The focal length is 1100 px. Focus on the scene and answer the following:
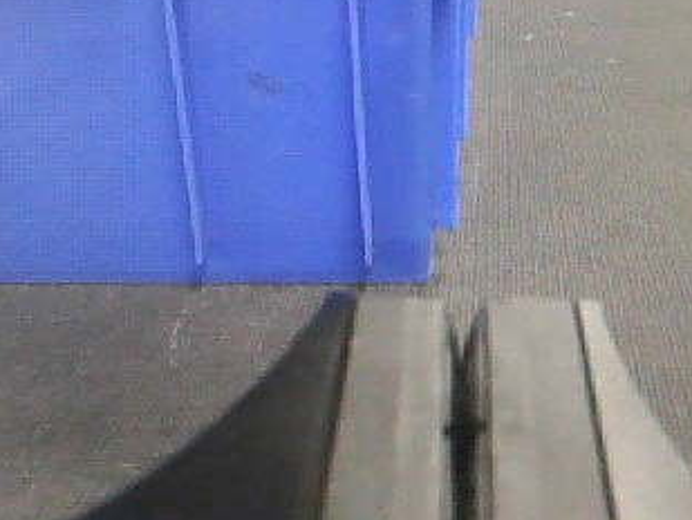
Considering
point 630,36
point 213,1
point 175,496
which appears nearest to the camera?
point 175,496

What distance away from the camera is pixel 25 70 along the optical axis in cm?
39.6

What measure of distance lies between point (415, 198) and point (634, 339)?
0.095 m

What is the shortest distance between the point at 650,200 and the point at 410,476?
448 mm

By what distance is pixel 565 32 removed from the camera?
2.496ft

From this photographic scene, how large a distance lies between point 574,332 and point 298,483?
0.036 meters

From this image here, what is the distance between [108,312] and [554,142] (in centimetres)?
26.1

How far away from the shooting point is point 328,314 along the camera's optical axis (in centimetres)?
11.2

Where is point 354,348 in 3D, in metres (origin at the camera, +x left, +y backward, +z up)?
(-0.001, -0.103, -0.008)

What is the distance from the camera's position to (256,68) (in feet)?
1.275

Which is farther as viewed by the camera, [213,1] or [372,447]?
[213,1]

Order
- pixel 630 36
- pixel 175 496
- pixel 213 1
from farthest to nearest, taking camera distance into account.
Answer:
pixel 630 36 → pixel 213 1 → pixel 175 496

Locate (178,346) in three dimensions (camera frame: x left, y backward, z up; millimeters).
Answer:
(59, -407, -30)

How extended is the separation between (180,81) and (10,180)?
0.080 metres

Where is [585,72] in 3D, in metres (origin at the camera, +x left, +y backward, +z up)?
(-0.151, -0.682, 0.118)

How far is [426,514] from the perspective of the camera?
0.082m

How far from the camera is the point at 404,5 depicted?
1.218 feet

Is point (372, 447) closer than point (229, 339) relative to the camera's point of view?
Yes

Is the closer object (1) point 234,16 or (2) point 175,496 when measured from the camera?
(2) point 175,496

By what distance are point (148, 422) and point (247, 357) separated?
1.83 inches

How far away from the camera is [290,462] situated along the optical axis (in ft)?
0.282

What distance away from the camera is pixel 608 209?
0.500 m

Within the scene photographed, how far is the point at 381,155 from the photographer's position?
40.3cm
